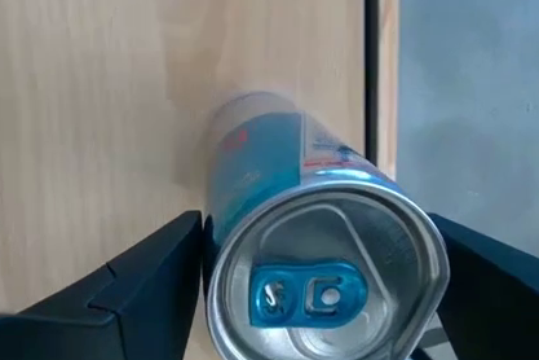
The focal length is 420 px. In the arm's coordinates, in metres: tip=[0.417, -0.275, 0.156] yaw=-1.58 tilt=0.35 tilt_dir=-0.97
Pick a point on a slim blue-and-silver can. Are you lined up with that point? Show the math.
Slim blue-and-silver can: pixel (326, 264)
Going straight down, the gripper lands at: (322, 229)
Gap right in the picture ≈ -0.010 m
Gap up in the picture ≈ 0.002 m
Picture right, in the arm's axes = (cos(yaw), sin(yaw)) = (cos(-1.58), sin(-1.58)) = (-0.009, -1.000)
Picture up, in the arm's axes = (-sin(yaw), cos(yaw)) = (1.000, -0.009)
Move = gap right × picture right + gap up × picture up = -0.010 × (-0.009, -1.000) + 0.002 × (1.000, -0.009) = (0.002, 0.010) m
New position = tip + move = (0.417, -0.275) + (0.002, 0.010) = (0.419, -0.265) m
Distance to move = √(0.002² + 0.010²) = 0.010 m
Lined up (within 0.02 m)? 0.010 < 0.02, so yes
